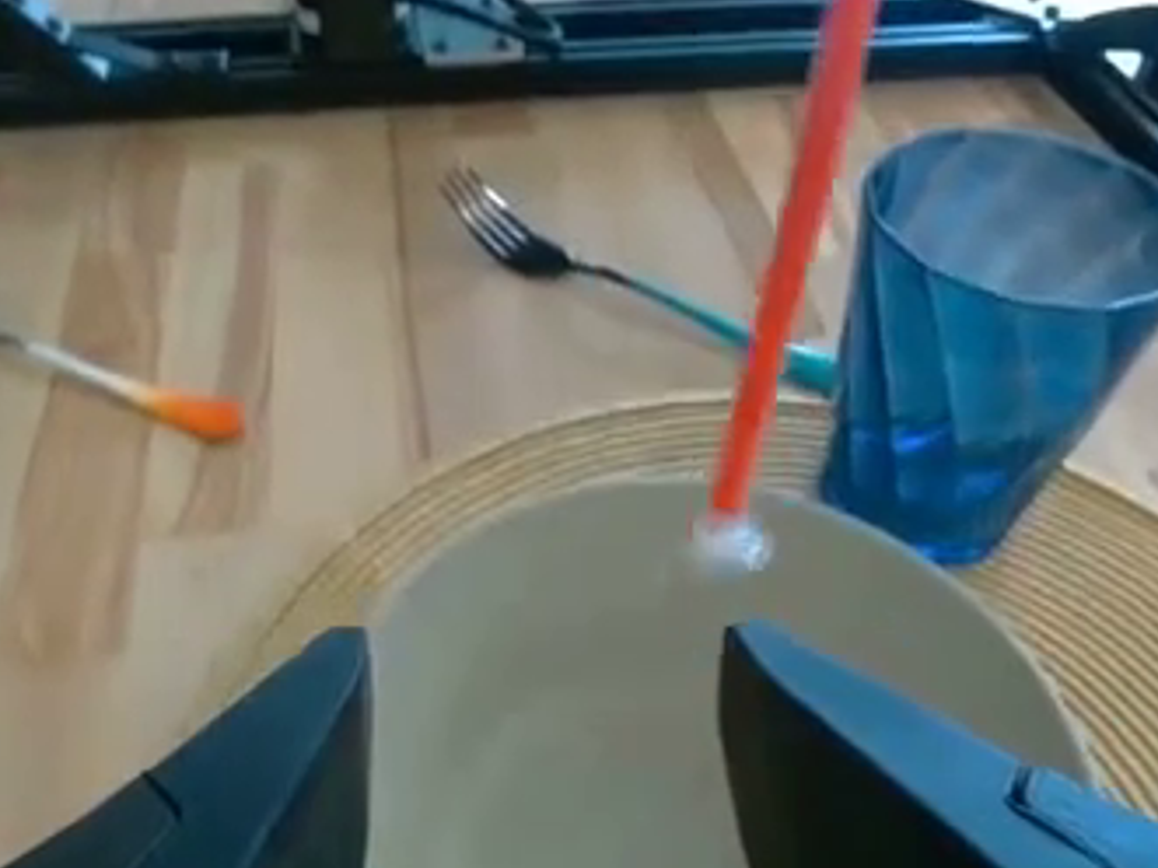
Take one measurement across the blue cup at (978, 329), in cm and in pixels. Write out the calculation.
Real size: about 8.0 cm
Endpoints: (858, 242), (1096, 415)
Apparent size = sqrt((1096 - 858)^2 + (415 - 242)^2) = 294 px
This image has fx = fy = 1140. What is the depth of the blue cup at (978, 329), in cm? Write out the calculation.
Depth = focal length * real size / apparent size = 1140 * 8.0 / 294 = 31.0 cm
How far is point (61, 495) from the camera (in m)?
0.40
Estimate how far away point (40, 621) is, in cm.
35.6
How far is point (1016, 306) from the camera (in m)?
0.28
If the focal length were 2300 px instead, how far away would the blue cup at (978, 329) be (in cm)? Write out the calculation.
Depth = focal length * real size / apparent size = 2300 * 8.0 / 294 = 62.6 cm
